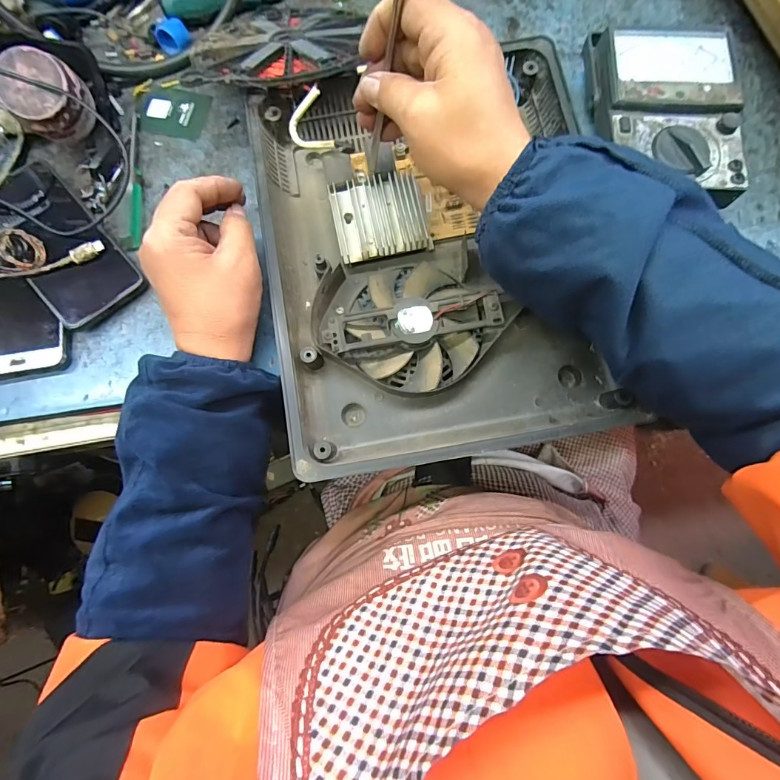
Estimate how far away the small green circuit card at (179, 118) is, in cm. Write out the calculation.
Endpoints: (138, 109), (210, 109)
Actual size ~ 7.3 cm
Apparent size = 210 - 138 = 72 px
Focal length ~ 430 px
Distance = focal length * actual size / apparent size = 430 * 7.3 / 72 = 43.6 cm
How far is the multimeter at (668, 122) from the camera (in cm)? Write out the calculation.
Endpoints: (719, 30), (720, 208)
Actual size ~ 16.3 cm
Apparent size = sqrt((720 - 719)**2 + (208 - 30)**2) = 178 px
Distance = focal length * actual size / apparent size = 430 * 16.3 / 178 = 39.4 cm
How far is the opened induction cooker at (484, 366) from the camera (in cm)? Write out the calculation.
Endpoints: (351, 74), (424, 464)
Actual size ~ 33.8 cm
Apparent size = sqrt((424 - 351)**2 + (464 - 74)**2) = 397 px
Distance = focal length * actual size / apparent size = 430 * 33.8 / 397 = 36.6 cm
